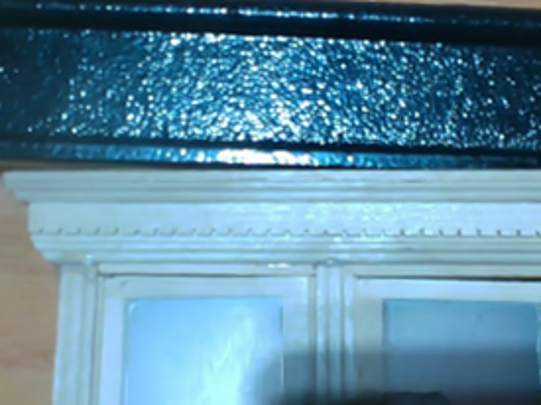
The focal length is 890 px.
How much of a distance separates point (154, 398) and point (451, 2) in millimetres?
133

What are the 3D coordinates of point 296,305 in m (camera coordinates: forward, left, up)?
(0.221, -0.006, -0.026)

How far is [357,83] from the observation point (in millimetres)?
232

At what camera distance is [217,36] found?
0.766 feet

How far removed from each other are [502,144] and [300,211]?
0.190ft

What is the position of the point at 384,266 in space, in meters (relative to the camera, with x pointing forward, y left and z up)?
(0.220, -0.028, -0.016)

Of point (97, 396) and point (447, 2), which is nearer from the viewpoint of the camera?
point (97, 396)

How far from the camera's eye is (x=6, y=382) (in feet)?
0.788

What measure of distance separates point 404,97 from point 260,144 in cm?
3.9

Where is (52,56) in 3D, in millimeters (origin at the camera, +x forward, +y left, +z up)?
(233, 57, 38)

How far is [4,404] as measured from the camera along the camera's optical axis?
0.240m

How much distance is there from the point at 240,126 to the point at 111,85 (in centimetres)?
3.6

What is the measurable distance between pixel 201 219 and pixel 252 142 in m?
0.029

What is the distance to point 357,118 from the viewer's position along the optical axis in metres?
0.231

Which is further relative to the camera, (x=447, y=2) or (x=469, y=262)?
(x=447, y=2)

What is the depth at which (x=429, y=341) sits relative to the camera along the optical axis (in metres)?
0.223

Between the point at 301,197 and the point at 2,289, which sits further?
the point at 2,289

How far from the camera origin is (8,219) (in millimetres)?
243

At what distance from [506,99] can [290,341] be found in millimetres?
84

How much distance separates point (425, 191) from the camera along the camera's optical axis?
0.699 ft

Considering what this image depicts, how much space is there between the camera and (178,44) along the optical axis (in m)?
0.234
